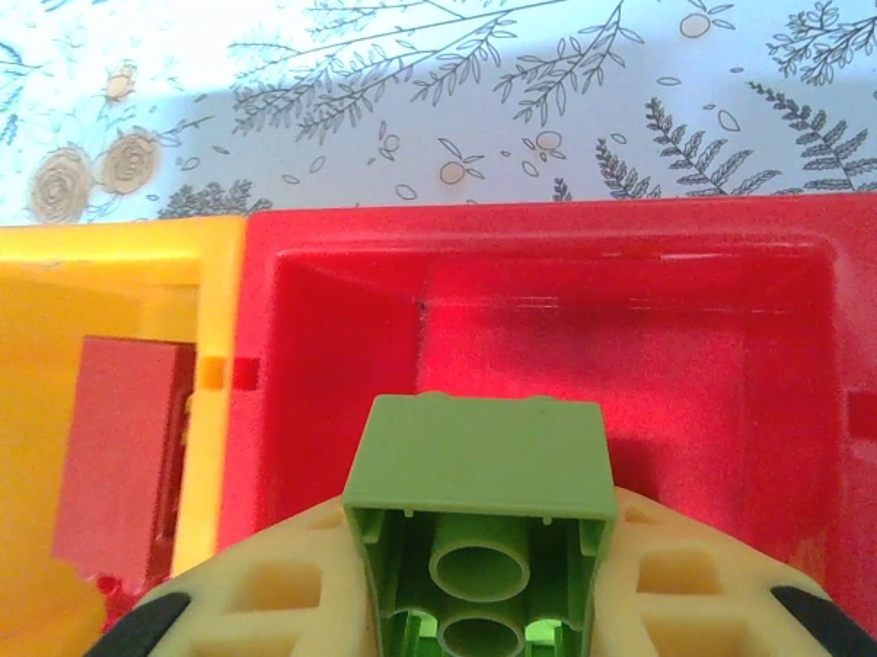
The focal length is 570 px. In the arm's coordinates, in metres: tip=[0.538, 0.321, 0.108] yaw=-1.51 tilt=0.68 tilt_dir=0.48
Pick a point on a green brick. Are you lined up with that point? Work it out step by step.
Green brick: pixel (481, 500)
Going straight down, the gripper lands at: (477, 523)
Gap right in the picture ≈ 0.007 m
Gap up in the picture ≈ 0.008 m
Picture right, in the arm's axes = (cos(yaw), sin(yaw)) = (cos(-1.51), sin(-1.51)) = (0.061, -0.998)
Picture up, in the arm's axes = (-sin(yaw), cos(yaw)) = (0.998, 0.061)
Move = gap right * picture right + gap up * picture up = 0.007 * (0.061, -0.998) + 0.008 * (0.998, 0.061) = (0.008, -0.006) m
Target = tip + move = (0.538, 0.321) + (0.008, -0.006) = (0.546, 0.315) m
Length of the move = sqrt(0.008^2 + (-0.006)^2) = 0.010 m
Lined up (within 0.02 m)? 0.010 < 0.02, so yes
